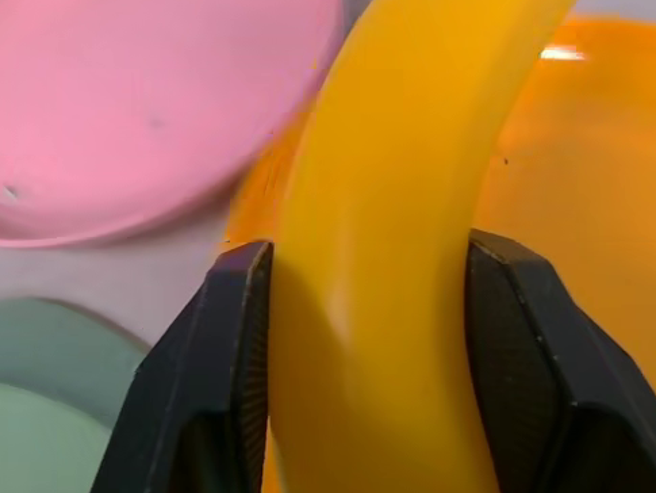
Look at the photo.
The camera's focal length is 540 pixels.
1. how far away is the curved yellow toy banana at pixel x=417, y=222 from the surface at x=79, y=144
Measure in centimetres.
Approx. 16.6 centimetres
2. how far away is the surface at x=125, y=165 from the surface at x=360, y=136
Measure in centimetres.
Approx. 13.0 centimetres
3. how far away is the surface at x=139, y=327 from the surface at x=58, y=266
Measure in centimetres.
Approx. 4.2 centimetres
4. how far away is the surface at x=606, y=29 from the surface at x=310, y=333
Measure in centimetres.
Approx. 14.9 centimetres
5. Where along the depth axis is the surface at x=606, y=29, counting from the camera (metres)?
Approx. 0.167 metres
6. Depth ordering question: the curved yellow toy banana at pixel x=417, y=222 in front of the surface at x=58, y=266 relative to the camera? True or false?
True
